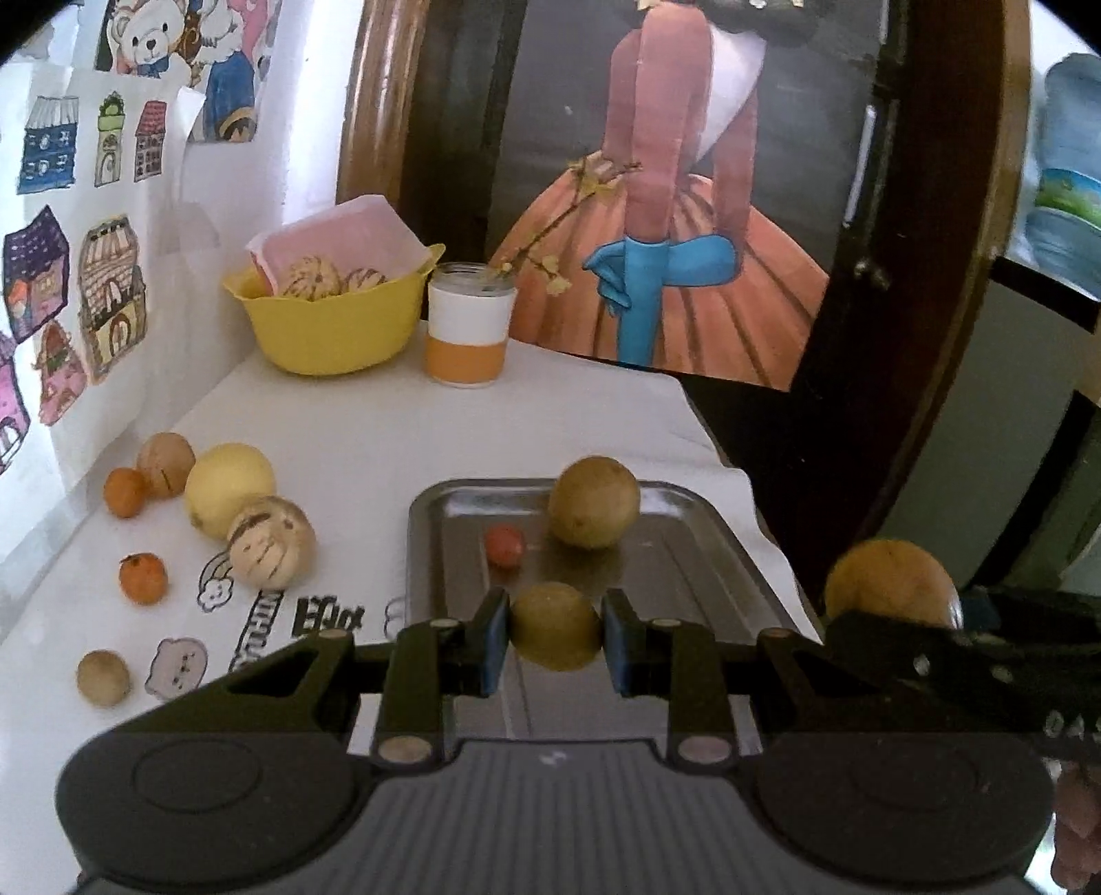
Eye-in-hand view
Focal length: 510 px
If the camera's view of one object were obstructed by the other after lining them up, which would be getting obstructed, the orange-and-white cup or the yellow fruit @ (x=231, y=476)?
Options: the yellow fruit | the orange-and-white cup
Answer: the orange-and-white cup
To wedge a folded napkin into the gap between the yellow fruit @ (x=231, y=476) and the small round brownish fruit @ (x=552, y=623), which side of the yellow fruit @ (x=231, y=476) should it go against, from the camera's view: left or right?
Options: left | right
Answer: right
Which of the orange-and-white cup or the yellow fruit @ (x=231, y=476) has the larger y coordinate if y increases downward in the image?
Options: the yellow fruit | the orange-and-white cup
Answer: the yellow fruit
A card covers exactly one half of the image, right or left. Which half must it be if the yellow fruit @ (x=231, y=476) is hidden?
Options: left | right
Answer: left
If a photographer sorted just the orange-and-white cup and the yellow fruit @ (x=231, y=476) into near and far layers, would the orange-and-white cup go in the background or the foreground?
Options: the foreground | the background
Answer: the background
